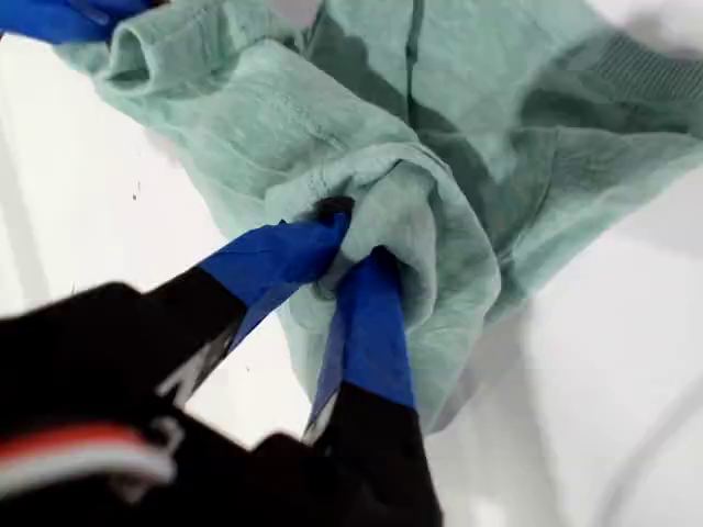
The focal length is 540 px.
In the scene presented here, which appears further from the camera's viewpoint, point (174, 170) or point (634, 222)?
point (174, 170)

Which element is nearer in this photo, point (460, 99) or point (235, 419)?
point (460, 99)

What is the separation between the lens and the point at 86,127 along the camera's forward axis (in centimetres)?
33.9

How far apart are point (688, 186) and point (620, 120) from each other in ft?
0.11

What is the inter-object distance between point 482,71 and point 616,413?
0.416 feet

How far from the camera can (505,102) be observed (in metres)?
0.18

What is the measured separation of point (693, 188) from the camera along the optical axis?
6.87 inches

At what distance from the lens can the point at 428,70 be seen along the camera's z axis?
0.20m

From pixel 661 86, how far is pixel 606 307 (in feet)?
0.24

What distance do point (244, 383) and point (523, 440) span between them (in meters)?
0.15

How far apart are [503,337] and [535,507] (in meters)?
0.06

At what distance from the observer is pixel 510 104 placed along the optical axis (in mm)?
182

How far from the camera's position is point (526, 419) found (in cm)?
20.3

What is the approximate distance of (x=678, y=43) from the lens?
0.17 m

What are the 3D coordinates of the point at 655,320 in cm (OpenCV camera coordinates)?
(10.2, 1.9, 18.1)

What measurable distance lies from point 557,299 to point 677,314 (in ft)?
0.12

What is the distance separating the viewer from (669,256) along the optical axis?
17.8 cm

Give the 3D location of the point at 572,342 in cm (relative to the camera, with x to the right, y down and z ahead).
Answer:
(8.0, 2.8, 19.4)

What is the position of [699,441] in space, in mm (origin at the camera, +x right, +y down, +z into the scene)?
(113, 58, 176)

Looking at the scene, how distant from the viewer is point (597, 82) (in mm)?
170

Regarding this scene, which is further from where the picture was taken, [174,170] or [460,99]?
[174,170]
